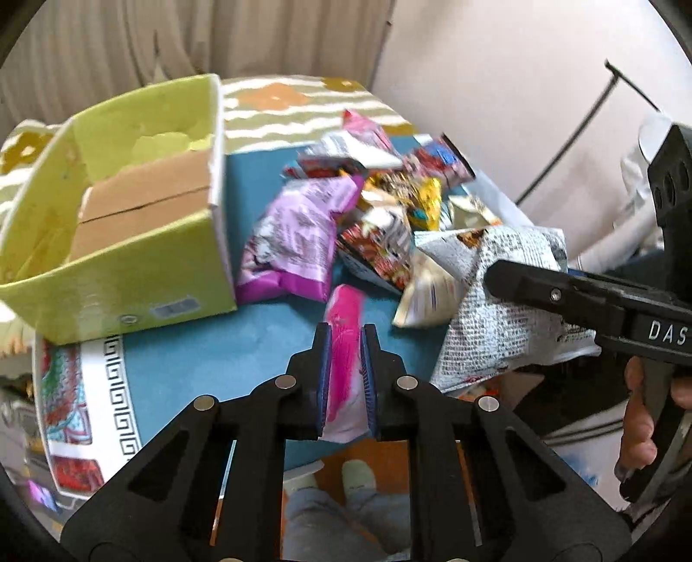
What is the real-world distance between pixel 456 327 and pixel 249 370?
166 mm

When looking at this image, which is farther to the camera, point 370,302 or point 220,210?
point 370,302

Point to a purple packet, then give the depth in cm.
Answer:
[294,234], 19.9 cm

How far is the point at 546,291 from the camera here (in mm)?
89

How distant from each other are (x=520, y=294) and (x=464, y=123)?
3.348ft

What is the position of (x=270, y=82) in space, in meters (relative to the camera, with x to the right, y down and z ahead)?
(-0.322, -0.803, 0.922)

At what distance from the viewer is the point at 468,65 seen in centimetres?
71.9

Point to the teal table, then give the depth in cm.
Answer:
(208, 363), 19.5 cm

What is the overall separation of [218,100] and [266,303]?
0.215 m

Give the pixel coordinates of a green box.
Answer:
[130, 242]

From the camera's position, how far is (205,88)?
27.6cm

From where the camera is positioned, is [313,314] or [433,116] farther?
[433,116]

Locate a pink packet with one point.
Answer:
[344,346]

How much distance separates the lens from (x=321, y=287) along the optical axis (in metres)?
0.183

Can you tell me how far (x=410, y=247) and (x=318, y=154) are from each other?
4.91 inches

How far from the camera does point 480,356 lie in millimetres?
120

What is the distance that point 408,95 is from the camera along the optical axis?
1054 millimetres

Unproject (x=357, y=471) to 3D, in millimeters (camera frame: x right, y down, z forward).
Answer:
(37, 619, 635)

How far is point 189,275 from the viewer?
0.161 meters

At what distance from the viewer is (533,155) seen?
649 millimetres

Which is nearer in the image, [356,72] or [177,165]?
[177,165]
